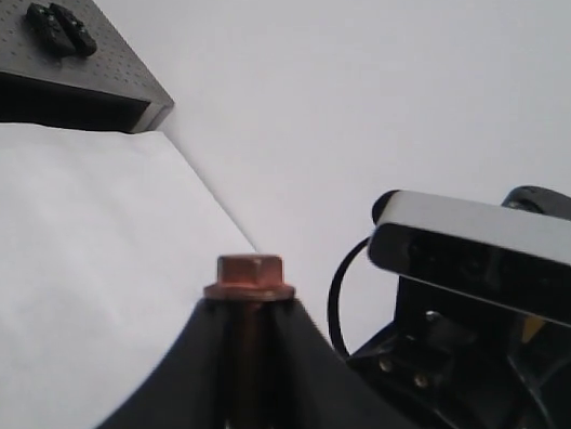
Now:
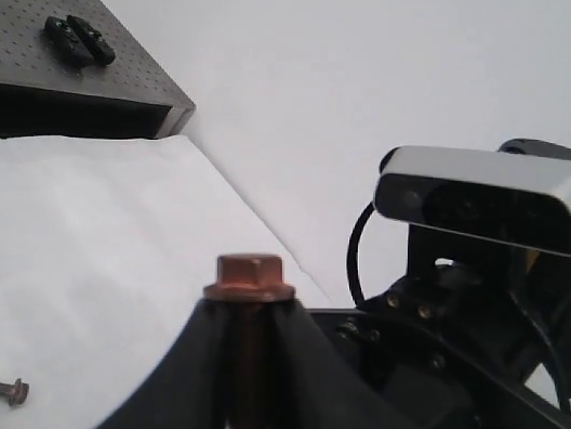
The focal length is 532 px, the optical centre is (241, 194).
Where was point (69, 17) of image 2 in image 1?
[52, 6]
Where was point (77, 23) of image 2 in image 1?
[60, 12]
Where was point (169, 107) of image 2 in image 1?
[147, 103]
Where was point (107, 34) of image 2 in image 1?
[90, 25]
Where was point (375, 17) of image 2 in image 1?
[357, 32]
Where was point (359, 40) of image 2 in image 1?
[340, 52]
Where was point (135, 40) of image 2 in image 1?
[118, 33]
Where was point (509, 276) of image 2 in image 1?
moved
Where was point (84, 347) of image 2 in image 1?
[48, 340]
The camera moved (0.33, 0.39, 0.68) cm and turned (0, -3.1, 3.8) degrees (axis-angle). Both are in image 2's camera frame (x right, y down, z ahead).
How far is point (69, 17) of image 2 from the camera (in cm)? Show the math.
Match in image 1: (52, 6)
Lens distortion: small
Without the rotation = (52, 6) rotated by (0, 3.1, -3.8) degrees = (72, 21)
Shift in y = 21 - 17 = 4 px, too small to triangulate
Depth by eye ≈ 85.2 cm
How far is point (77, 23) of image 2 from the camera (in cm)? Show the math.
Match in image 1: (60, 12)
Lens distortion: small
Without the rotation = (60, 12) rotated by (0, 3.1, -3.8) degrees = (80, 26)
Shift in x = 80 - 77 = 3 px, too small to triangulate
Depth by eye ≈ 84.4 cm
